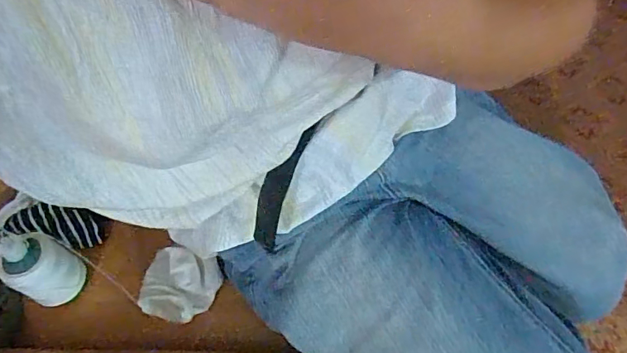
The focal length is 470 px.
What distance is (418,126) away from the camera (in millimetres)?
488

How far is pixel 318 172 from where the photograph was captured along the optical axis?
17.36 inches

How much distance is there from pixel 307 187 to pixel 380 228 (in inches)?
3.85

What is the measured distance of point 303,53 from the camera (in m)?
0.273

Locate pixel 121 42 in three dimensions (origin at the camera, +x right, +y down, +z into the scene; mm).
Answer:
(-100, -69, 242)

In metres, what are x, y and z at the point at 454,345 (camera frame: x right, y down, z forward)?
(0.133, 0.160, 0.441)

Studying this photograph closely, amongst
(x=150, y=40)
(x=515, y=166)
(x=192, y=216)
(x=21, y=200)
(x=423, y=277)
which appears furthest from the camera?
(x=21, y=200)

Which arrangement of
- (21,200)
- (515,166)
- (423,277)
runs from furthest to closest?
(21,200) > (515,166) > (423,277)

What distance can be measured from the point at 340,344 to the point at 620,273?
1.169 feet

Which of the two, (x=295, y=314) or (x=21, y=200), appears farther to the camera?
(x=21, y=200)

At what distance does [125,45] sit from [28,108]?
0.263 ft

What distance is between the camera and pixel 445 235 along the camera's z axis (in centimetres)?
50.0

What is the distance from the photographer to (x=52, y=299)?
561mm

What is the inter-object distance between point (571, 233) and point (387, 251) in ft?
0.812

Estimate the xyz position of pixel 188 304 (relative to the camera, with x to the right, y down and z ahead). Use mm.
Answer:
(-149, 151, 552)

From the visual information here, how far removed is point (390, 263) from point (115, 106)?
308 mm

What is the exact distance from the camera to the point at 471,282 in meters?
0.479

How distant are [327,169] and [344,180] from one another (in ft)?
0.065

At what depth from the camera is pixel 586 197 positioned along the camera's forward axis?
1.903 ft

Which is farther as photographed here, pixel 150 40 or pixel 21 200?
pixel 21 200

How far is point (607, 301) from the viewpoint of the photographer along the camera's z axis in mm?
541

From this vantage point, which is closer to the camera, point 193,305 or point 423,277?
point 423,277

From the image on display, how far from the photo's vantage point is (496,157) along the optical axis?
54.3cm
